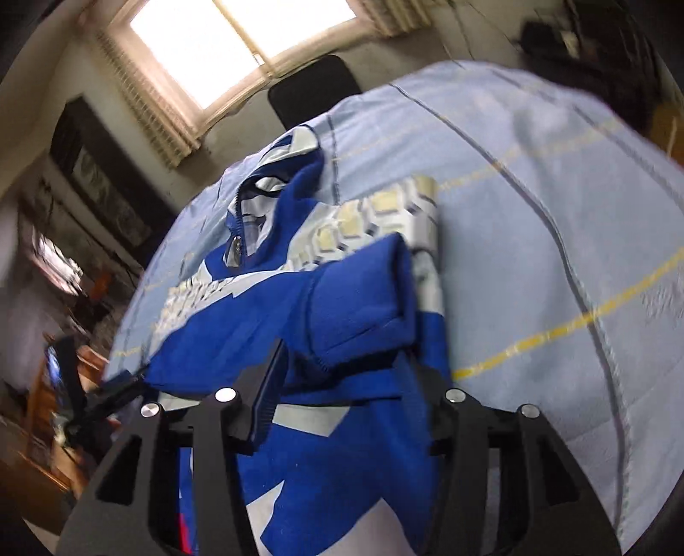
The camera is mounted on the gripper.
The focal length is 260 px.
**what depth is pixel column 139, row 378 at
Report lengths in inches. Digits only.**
8.9

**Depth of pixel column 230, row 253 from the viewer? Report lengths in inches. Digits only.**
11.1

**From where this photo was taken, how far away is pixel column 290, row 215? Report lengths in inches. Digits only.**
10.3

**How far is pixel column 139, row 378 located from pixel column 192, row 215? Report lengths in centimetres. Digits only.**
50.5

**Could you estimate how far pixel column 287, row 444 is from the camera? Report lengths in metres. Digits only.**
0.138

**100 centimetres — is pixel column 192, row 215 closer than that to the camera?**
Yep

